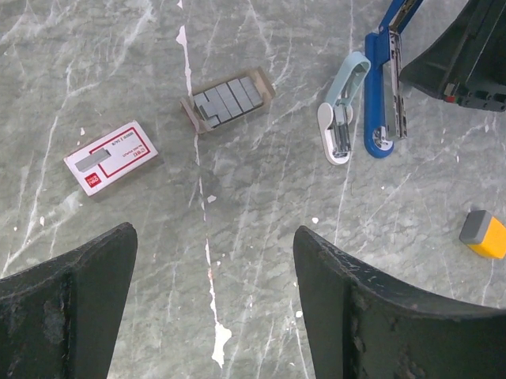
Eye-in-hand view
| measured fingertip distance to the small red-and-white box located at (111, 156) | 17.1 cm |
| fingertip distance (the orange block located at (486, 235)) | 39.7 cm |
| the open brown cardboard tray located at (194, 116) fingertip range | 19.2 cm |
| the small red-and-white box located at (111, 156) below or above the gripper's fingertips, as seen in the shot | above |
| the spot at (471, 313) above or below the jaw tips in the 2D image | below |
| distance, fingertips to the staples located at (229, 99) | 21.9 cm |
